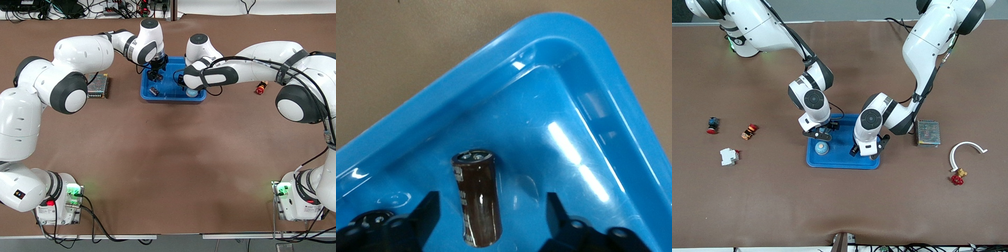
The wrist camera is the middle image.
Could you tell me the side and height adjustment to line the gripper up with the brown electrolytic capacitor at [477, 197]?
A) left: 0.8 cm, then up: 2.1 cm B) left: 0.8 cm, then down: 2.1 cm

A

